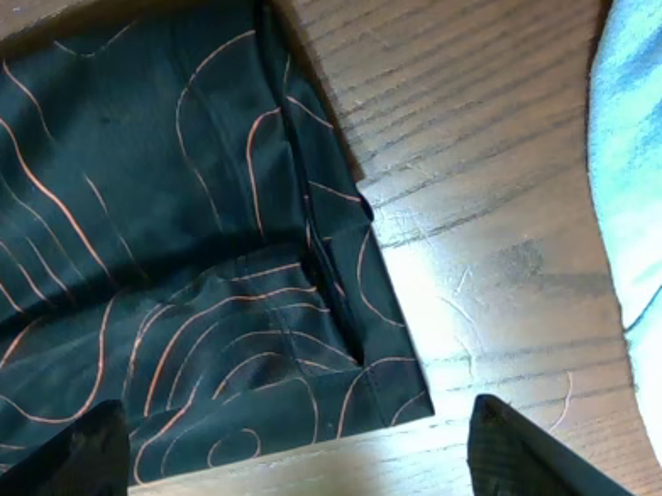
| farther target (the point at column 366, row 344, the point at column 469, row 36) | the point at column 366, row 344 |
| the point at column 466, row 19 vs the point at column 549, row 383 closest | the point at column 466, row 19 |
| depth at the point at column 429, row 317 | 19.9 cm |
| estimated depth of the point at column 500, row 31 | 14.8 cm |
| Euclidean distance the point at column 466, row 19 to the point at column 549, row 383 | 14.5 cm |
